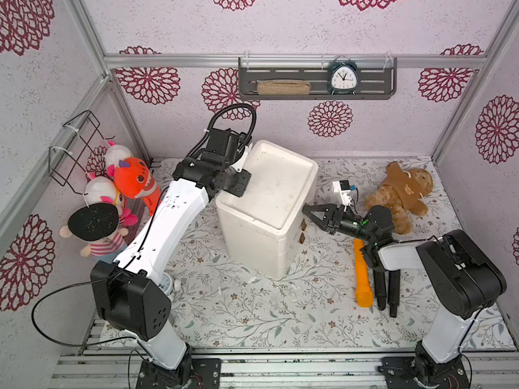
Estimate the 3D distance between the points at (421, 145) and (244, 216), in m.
0.873
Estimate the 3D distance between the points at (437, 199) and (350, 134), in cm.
40.3
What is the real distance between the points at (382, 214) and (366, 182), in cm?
46.0
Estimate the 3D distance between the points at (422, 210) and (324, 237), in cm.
35.8
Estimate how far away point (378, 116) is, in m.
1.146
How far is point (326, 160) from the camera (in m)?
1.243
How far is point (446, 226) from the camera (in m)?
1.043
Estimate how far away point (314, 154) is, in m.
1.280
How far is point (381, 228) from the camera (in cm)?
70.8
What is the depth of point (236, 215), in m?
0.745
